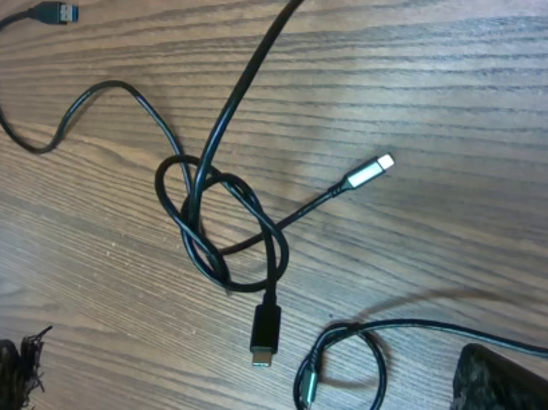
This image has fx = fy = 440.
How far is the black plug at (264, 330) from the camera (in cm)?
20.2
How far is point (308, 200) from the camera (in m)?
0.281
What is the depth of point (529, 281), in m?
0.235
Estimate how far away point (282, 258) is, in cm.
23.0
